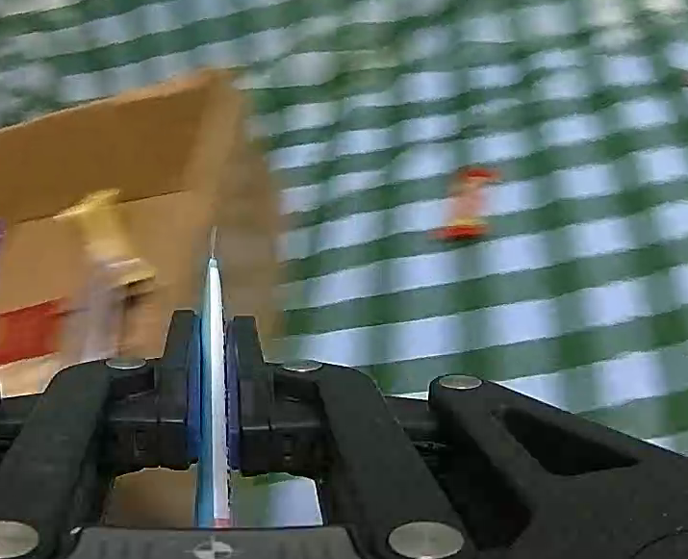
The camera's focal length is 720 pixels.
Tell me the distance between point 243,87 and point 177,390. [m] Return JSON.
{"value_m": 0.609}
How far back from the lens is point 120,341 in m? Return JSON.
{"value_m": 0.455}
From where this photo was taken, how far away is point 501,133 in m? Return JSON.
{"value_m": 0.556}
What's the z-distance of point 613,152 from the camera in m? Return JSON.
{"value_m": 0.500}
